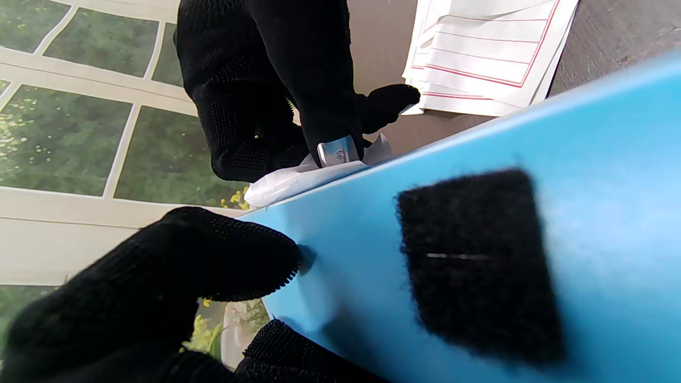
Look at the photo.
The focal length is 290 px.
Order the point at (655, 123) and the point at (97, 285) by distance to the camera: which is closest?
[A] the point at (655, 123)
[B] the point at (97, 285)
[A] the point at (655, 123)
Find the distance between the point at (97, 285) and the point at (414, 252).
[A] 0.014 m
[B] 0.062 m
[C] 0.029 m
[B] 0.062 m
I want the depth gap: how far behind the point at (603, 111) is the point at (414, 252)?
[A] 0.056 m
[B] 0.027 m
[B] 0.027 m
